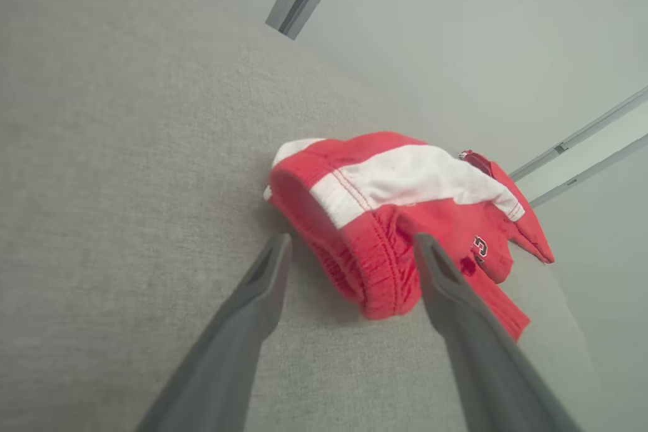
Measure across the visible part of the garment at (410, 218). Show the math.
Physical span: about 9.5 cm
Endpoints: (384, 318), (430, 145)
Apparent span = sqrt((430 - 384)^2 + (318 - 145)^2) = 179 px
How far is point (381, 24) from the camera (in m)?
0.657
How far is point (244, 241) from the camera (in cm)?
15.5
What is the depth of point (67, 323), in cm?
9.7
